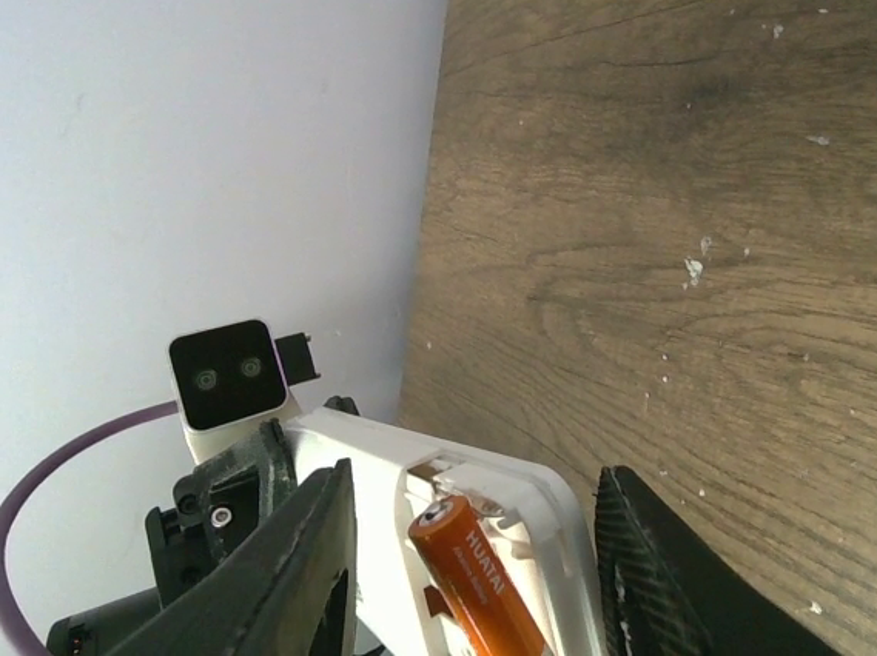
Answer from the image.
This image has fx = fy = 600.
tool-frame move to the orange battery (millimeters; use signs: + is right and up and forward) = -4, -2, -12
